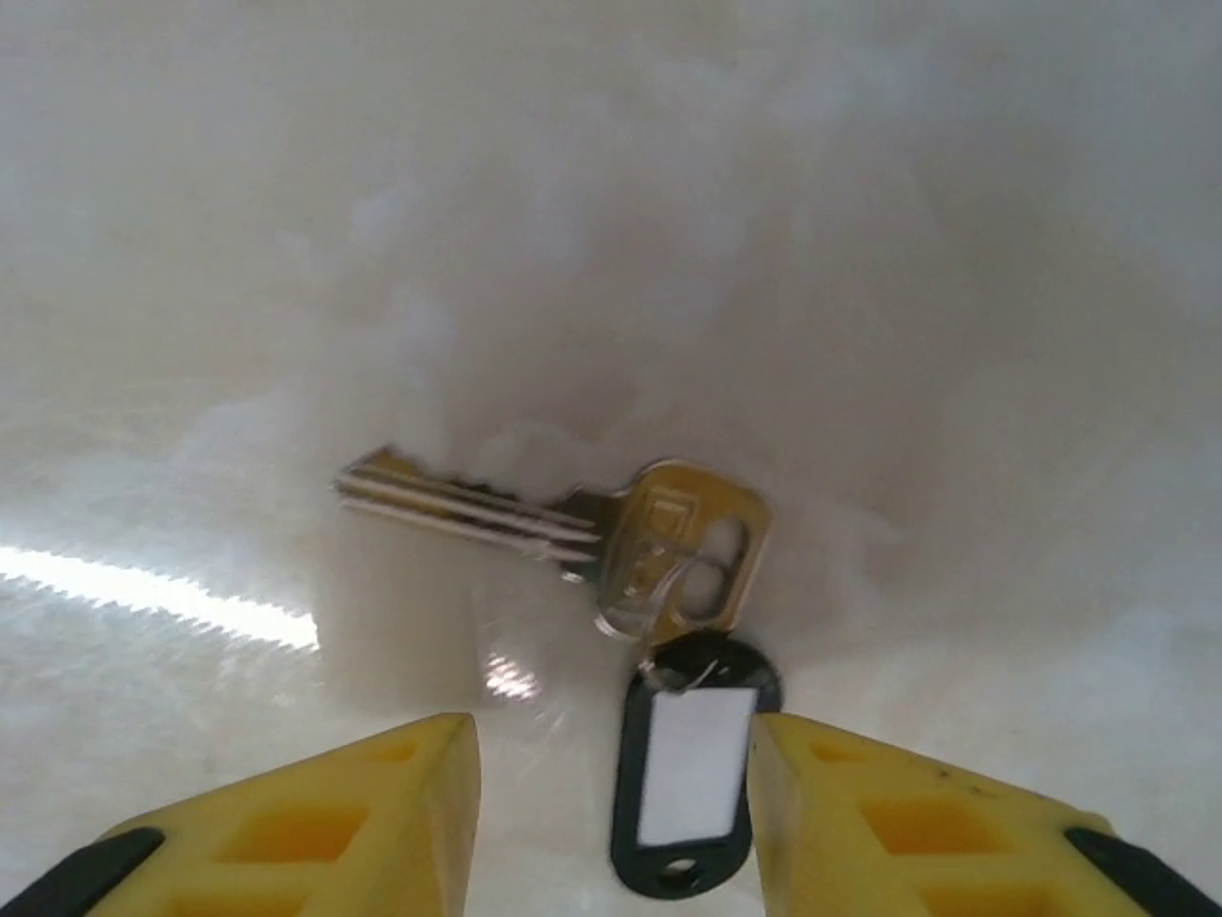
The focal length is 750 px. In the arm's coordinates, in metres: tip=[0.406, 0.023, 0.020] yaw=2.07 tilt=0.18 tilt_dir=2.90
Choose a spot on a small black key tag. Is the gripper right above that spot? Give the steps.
Small black key tag: at (680, 820)
Where the gripper would land: (605, 695)
Error right in the picture ≈ 0.012 m
Error up in the picture ≈ -0.025 m
Picture right, in the arm's axes = (cos(yaw), sin(yaw)) = (cos(2.07), sin(2.07)) = (-0.479, 0.878)
Picture up, in the arm's axes = (-sin(yaw), cos(yaw)) = (-0.878, -0.479)
Move = error right × picture right + error up × picture up = 0.012 × (-0.479, 0.878) + (-0.025) × (-0.878, -0.479) = (0.016, 0.023) m
Goal = tip + move = (0.406, 0.023) + (0.016, 0.023) = (0.422, 0.046) m
Distance to move = √(0.016² + 0.023²) = 0.028 m
Lined up (within 0.02 m)? 0.028 ≥ 0.02, so no
